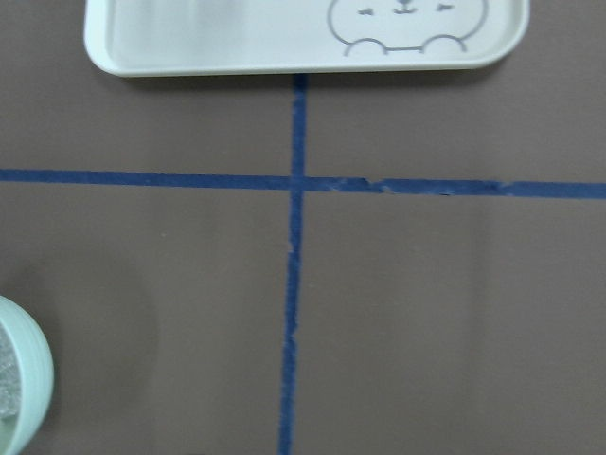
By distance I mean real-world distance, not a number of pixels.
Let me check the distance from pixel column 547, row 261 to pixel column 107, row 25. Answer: 35.6 cm
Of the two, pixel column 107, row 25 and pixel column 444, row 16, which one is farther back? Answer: pixel column 107, row 25
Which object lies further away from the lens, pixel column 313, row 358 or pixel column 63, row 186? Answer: pixel column 63, row 186
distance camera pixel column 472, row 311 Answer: 27.8 cm
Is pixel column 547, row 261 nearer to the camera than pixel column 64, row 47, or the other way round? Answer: pixel column 547, row 261
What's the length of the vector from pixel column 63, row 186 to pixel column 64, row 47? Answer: 11.4 cm
